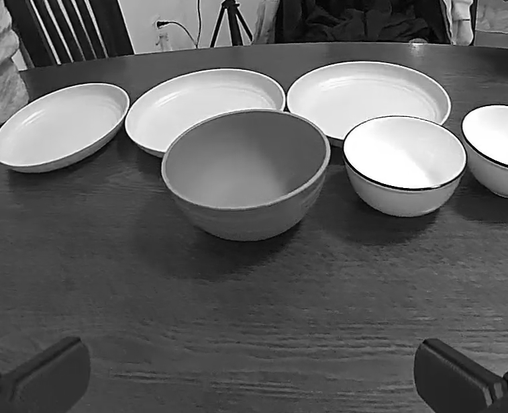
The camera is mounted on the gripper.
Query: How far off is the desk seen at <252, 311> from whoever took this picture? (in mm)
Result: about 397 millimetres
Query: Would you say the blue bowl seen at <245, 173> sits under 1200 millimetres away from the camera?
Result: yes
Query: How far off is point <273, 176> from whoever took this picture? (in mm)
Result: about 498 millimetres
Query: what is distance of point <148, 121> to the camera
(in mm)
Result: about 621 millimetres
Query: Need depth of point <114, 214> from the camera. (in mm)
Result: about 508 millimetres
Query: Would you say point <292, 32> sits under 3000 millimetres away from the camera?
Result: yes
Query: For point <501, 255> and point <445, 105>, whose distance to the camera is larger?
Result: point <445, 105>
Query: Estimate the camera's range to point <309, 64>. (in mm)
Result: about 718 millimetres
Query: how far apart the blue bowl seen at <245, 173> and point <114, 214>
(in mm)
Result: about 144 millimetres
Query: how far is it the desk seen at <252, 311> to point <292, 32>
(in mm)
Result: about 1179 millimetres
